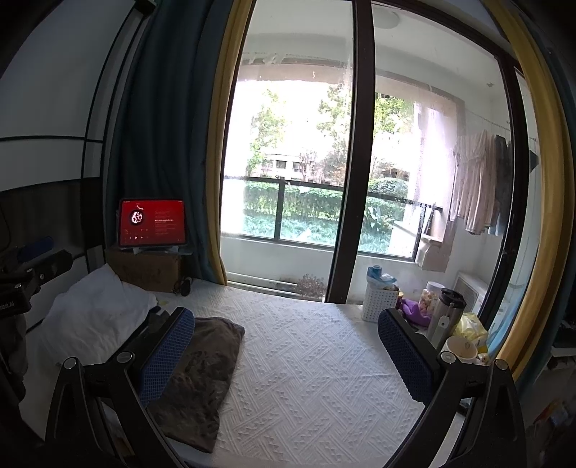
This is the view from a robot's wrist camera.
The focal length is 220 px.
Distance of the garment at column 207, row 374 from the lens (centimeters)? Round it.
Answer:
36 centimeters.
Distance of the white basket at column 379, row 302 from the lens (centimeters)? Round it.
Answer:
61 centimeters.
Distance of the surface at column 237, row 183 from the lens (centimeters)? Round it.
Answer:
79 centimeters.
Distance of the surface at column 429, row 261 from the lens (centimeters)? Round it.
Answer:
196 centimeters.
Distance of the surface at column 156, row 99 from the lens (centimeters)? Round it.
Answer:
55 centimeters.
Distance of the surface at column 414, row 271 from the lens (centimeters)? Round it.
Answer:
204 centimeters.
